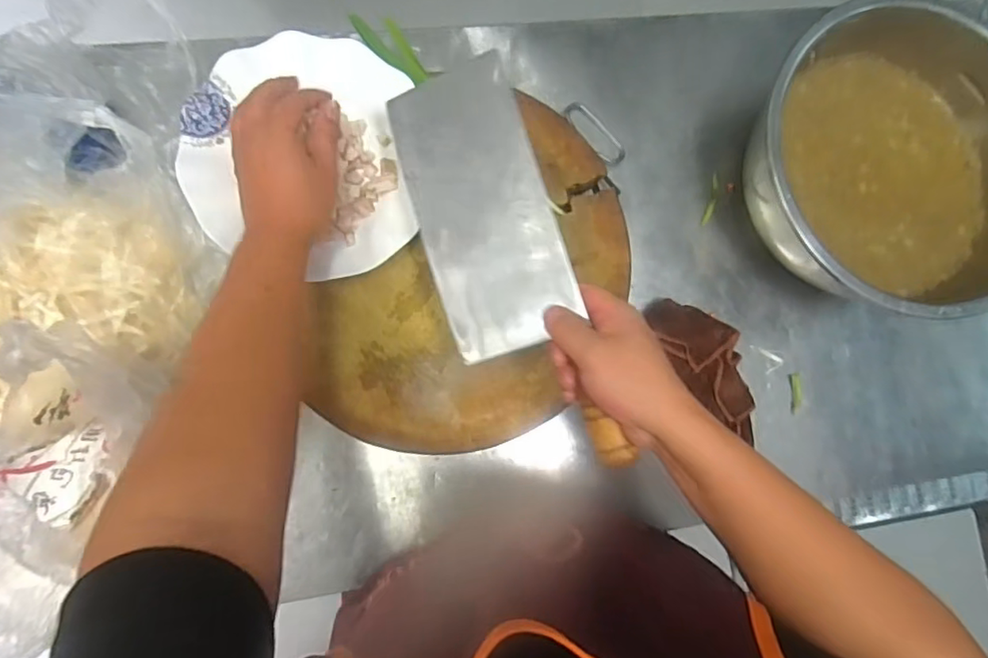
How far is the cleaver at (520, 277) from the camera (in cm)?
46.0
